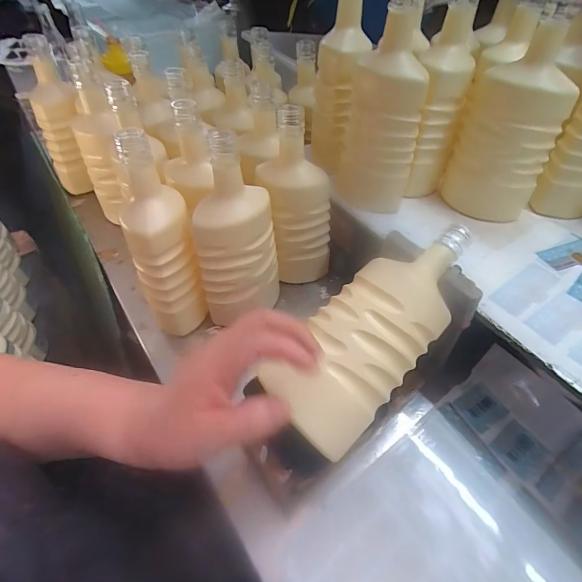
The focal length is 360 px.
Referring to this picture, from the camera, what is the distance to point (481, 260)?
0.418 m

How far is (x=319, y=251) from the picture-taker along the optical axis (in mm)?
511

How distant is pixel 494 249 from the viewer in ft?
1.401

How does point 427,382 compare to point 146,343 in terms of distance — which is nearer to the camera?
point 427,382

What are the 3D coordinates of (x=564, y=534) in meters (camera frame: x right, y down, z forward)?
(0.259, 0.226, 0.355)

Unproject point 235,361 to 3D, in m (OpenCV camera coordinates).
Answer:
(-0.035, 0.044, 0.249)

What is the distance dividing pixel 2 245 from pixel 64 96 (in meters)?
0.394

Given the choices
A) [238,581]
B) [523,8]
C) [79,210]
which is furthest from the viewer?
[79,210]

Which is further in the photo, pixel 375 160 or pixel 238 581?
pixel 375 160

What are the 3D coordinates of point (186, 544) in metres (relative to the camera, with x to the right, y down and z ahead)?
(-0.085, 0.207, 0.338)

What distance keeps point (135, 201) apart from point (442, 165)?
0.380 metres

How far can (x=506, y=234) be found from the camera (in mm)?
443

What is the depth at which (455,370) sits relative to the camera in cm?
44.4

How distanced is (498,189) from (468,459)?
312 millimetres

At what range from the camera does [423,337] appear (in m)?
0.339

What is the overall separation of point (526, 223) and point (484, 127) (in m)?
0.144

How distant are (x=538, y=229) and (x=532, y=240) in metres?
0.029

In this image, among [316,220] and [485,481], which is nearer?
[485,481]

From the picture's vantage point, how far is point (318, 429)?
0.321 meters

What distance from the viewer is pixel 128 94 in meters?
0.422

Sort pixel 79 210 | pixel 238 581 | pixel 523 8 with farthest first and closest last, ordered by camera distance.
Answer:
1. pixel 79 210
2. pixel 523 8
3. pixel 238 581

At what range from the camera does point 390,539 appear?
0.356m

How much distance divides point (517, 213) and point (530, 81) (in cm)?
16.9
